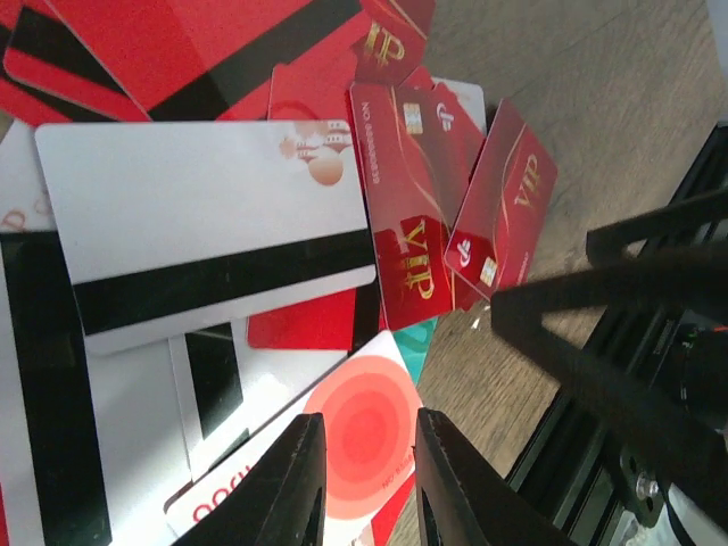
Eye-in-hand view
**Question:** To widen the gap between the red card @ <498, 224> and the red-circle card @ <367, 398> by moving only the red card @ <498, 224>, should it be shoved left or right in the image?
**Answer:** Right.

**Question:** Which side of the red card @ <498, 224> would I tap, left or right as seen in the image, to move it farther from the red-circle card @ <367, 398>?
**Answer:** Left.

